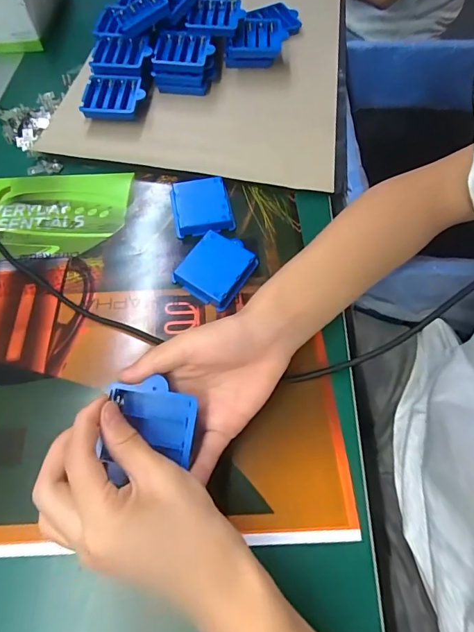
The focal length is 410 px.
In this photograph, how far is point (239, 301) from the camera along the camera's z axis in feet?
1.349

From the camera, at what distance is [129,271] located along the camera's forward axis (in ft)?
1.377

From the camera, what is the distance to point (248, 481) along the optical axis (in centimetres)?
35.5

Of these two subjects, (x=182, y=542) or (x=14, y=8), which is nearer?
(x=182, y=542)

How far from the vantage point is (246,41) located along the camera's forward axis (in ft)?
1.680

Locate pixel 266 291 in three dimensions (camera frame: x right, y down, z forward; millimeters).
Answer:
(23, -23, 345)

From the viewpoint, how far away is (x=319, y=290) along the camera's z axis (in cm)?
35.7

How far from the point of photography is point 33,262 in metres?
0.421

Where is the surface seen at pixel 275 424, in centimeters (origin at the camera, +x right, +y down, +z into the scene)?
(3.1, 8.7, 37.3)

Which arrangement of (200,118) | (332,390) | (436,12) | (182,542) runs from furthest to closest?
(436,12)
(200,118)
(332,390)
(182,542)

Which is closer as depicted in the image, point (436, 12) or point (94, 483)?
point (94, 483)

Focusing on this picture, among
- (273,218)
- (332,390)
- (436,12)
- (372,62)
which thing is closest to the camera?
(332,390)

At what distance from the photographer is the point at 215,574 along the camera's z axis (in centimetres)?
25.0

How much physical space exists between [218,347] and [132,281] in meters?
0.149

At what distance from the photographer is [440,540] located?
38.8 cm

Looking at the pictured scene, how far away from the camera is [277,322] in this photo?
33.5cm

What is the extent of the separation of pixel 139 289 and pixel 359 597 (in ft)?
0.955

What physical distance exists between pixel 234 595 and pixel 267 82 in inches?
21.80

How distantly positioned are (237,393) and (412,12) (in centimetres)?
90.1

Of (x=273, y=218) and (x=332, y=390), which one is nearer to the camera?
(x=332, y=390)

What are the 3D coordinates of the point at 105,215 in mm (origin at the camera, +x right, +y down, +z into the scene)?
(-148, -115, 445)

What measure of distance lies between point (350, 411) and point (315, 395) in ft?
0.107

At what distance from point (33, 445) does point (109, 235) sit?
21.0 cm
